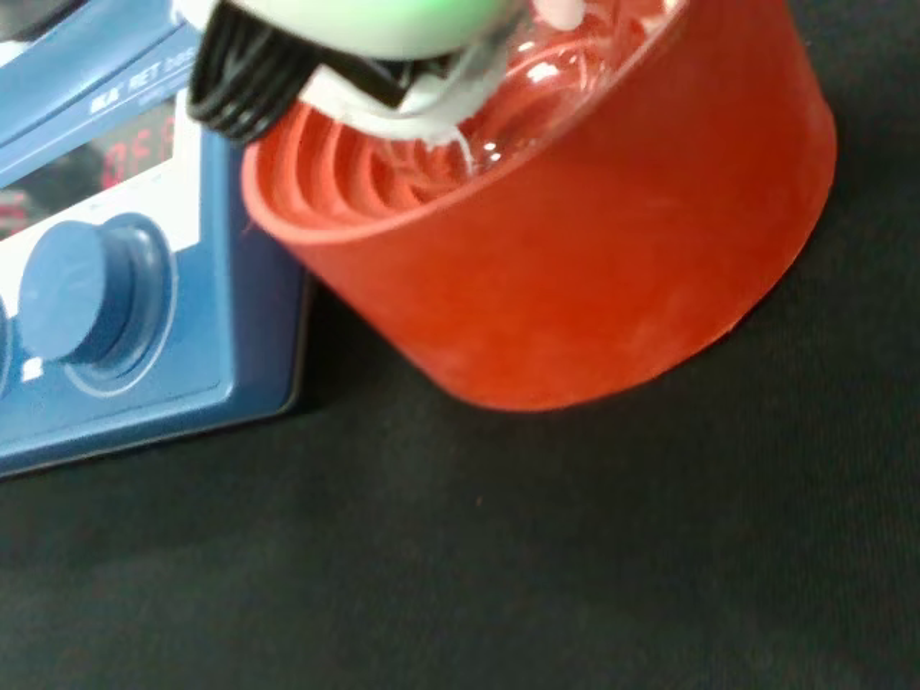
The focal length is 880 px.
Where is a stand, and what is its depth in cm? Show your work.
Location: (604, 275)
Endpoints: (339, 293), (830, 109)
Span in the image = √((830 − 339)² + (293 − 109)²) = 524 px
Physical span ≈ 8.0 cm
Depth = focal length × physical span / span in the image = 880 × 8.0 / 524 = 13.4 cm
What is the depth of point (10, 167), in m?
0.234
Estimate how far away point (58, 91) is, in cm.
22.6
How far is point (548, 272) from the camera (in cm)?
12.2
